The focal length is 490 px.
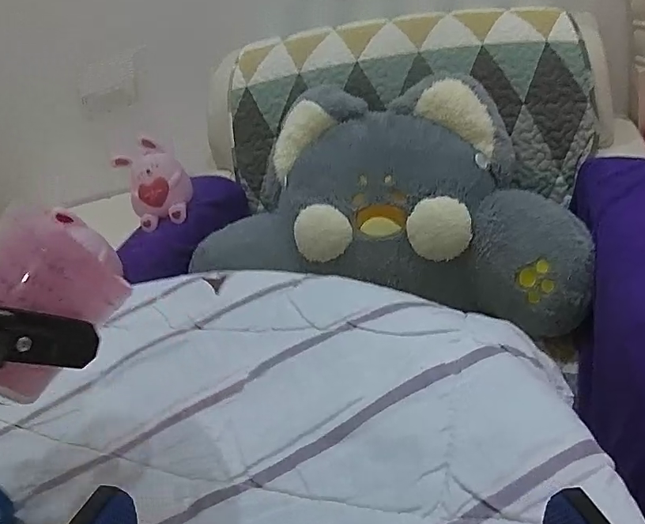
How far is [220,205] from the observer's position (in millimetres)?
871

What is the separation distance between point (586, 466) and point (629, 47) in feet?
2.989

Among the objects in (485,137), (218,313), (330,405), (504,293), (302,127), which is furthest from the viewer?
(302,127)

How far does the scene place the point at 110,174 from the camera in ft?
4.526

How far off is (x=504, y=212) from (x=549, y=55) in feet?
1.013

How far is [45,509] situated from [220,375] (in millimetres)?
123

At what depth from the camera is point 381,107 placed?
0.778 meters

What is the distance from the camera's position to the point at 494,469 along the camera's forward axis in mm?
165

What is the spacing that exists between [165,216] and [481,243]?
20.27 inches

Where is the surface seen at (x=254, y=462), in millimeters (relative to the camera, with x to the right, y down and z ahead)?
(-30, 86, 197)

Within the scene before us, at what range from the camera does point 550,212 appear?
1.963 ft

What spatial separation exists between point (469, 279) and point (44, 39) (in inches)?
51.13

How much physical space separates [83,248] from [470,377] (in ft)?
0.564

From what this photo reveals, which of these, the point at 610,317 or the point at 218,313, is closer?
the point at 218,313

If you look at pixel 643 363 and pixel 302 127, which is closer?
pixel 643 363

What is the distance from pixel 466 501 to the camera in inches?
6.19

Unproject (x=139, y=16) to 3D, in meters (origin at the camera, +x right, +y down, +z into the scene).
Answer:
(-0.443, -0.623, 1.039)

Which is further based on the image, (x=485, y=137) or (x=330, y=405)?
(x=485, y=137)

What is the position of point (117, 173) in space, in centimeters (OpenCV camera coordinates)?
(-61.3, -28.7, 137.5)

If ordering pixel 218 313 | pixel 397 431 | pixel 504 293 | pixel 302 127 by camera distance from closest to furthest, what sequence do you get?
pixel 397 431 < pixel 218 313 < pixel 504 293 < pixel 302 127

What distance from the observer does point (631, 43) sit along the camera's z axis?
2.379 ft

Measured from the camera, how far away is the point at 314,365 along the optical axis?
0.781 ft

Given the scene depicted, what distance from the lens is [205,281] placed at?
1.122 feet
